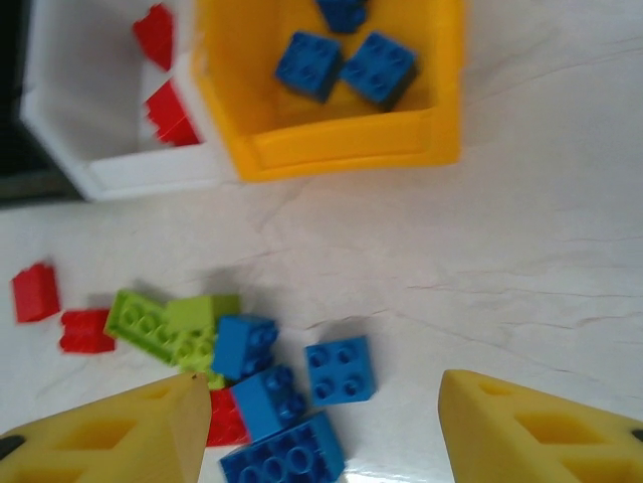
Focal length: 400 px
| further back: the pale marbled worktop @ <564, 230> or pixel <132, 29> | pixel <132, 29> |
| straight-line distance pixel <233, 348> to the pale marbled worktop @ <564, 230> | 0.181m |
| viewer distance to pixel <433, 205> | 0.217m |
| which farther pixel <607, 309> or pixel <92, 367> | pixel <92, 367> |
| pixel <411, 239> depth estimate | 0.219m |
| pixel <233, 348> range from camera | 0.216m |
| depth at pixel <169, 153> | 0.231m |
